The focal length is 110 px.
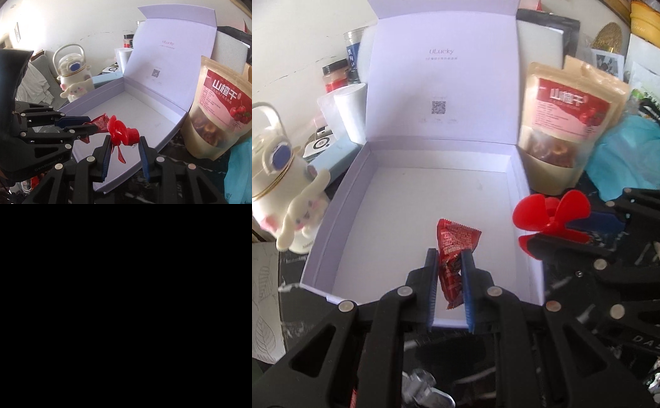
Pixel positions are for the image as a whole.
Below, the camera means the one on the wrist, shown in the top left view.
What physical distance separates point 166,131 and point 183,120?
4.8cm

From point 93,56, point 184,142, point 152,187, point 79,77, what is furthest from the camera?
point 93,56

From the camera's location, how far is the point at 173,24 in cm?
20.4

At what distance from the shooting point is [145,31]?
26.3 centimetres

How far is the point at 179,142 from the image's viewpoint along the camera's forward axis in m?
0.201

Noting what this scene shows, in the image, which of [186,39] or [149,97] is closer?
[186,39]

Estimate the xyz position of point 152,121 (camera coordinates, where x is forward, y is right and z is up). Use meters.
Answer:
(0.249, 0.064, -0.045)

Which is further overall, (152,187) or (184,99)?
(184,99)

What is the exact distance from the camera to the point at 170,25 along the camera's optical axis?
21.0 centimetres

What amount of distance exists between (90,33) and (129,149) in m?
0.612

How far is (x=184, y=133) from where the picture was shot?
202mm

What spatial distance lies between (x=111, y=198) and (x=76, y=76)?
28.4 cm

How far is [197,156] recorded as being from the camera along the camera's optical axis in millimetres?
161

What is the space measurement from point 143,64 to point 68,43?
2.103 ft

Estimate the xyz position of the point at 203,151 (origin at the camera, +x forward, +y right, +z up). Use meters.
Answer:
(0.148, 0.149, -0.091)

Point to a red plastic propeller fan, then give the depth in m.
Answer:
(122, 130), 0.103 m

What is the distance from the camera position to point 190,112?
0.184 metres

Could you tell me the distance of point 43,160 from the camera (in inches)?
2.41
